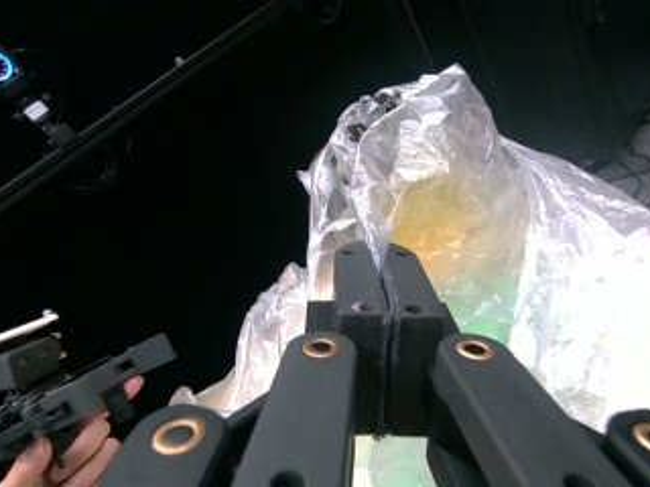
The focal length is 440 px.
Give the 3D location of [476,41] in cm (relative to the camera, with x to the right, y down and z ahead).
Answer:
(45.7, -61.1, 132.4)

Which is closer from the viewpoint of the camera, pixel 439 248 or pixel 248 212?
pixel 439 248

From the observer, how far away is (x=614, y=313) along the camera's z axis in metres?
0.132

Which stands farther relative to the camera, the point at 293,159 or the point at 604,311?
the point at 293,159

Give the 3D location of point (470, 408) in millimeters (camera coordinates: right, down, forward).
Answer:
(20, 23, 62)

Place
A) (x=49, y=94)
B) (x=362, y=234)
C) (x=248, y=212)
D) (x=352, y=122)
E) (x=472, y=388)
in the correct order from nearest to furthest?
(x=472, y=388) → (x=362, y=234) → (x=352, y=122) → (x=49, y=94) → (x=248, y=212)

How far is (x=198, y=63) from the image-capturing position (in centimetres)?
102.0

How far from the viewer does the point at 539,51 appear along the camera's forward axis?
50.63 inches

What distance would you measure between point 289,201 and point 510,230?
1106mm

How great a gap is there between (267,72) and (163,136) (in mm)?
315

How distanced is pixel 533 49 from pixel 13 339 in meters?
1.427

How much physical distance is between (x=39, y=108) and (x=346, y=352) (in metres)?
1.034

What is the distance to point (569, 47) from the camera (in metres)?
1.247

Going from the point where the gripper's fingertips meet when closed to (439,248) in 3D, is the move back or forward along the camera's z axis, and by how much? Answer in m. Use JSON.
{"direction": "forward", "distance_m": 0.040}

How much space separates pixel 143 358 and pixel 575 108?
144.8cm

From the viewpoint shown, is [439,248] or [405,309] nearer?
[405,309]

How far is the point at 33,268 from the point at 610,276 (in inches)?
42.60

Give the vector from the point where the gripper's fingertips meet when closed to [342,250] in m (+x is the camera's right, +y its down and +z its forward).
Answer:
(-0.005, -0.005, 0.003)

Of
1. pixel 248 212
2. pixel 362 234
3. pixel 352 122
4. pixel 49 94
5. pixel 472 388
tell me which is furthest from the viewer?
pixel 248 212

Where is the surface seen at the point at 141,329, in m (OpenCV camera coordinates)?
(-0.452, 0.212, 1.085)

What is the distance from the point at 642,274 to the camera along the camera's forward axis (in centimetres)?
13.2

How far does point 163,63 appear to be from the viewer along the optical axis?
3.287 ft

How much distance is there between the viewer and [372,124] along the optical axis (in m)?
0.132

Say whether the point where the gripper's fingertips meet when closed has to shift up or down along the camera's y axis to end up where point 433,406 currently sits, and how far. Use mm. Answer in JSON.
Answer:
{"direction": "down", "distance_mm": 22}

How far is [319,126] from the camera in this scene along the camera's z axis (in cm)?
125.8

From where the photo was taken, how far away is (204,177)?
1107mm

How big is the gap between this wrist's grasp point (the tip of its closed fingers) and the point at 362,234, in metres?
0.016
